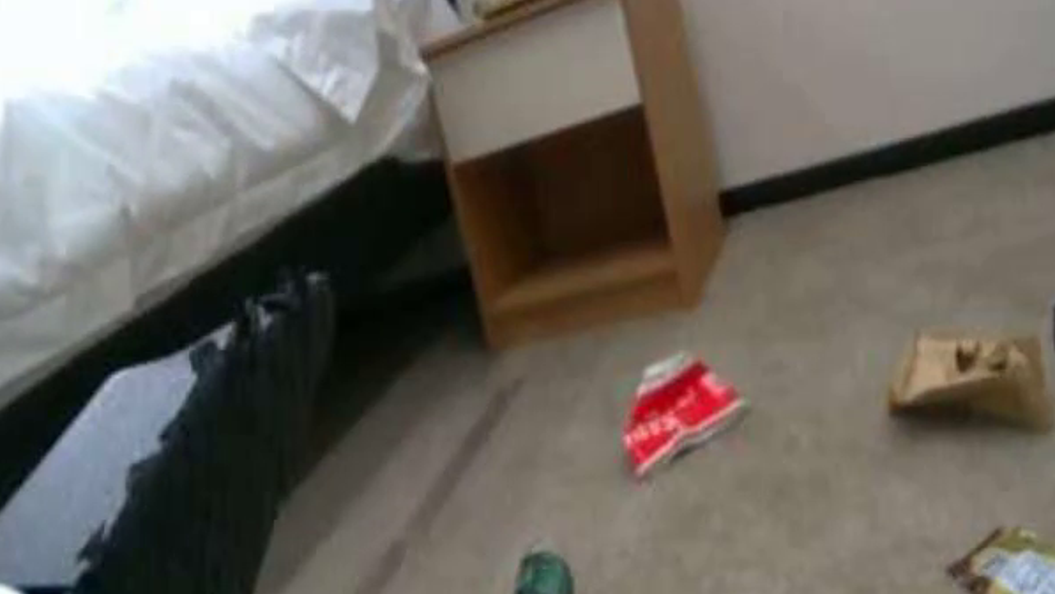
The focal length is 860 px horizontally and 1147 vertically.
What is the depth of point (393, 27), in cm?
133.0
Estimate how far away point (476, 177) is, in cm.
159.3
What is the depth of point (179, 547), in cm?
8.5
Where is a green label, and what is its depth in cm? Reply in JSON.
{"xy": [545, 578], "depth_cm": 83.9}
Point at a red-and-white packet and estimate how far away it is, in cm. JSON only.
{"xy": [686, 402], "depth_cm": 112.0}
